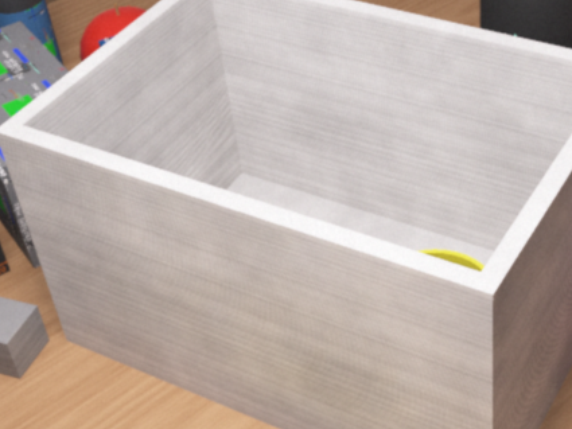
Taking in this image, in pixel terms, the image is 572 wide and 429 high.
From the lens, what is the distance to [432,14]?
1005mm

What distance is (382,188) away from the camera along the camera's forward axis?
2.567 ft

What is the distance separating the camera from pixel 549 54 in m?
0.637

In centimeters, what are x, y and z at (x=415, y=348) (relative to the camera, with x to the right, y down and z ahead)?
(6.3, 6.6, 55.4)

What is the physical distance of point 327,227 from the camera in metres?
0.546

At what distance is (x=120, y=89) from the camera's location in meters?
0.705

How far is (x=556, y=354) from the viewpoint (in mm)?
637

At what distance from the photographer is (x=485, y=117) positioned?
69.2 cm

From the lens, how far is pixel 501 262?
51.3 cm

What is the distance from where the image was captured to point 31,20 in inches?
36.58

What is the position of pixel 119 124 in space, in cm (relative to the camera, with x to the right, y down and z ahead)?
(-10.4, -5.6, 71.4)

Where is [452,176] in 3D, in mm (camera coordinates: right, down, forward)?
(110, -25, 738)

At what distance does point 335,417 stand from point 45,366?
20.7cm
